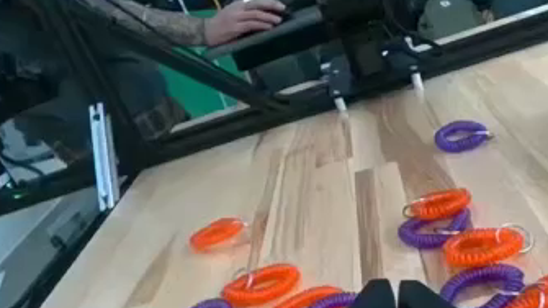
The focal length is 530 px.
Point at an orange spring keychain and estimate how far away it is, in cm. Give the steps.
Position in the image: (267, 282)
Edge pixels: (225, 299), (297, 272)
Size in pixels = √((297 − 225)² + (299 − 272)²) = 77 px
Actual size ≈ 5.8 cm
Depth = focal length × actual size / size in pixels = 530 × 5.8 / 77 = 39.9 cm
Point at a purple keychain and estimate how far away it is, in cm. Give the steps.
Position in the image: (470, 131)
Edge pixels: (435, 136), (491, 136)
Size in pixels = 491 − 435 = 56 px
Actual size ≈ 5.5 cm
Depth = focal length × actual size / size in pixels = 530 × 5.5 / 56 = 52.1 cm
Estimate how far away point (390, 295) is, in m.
0.10
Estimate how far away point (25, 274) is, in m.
0.56
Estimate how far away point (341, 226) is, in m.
0.45
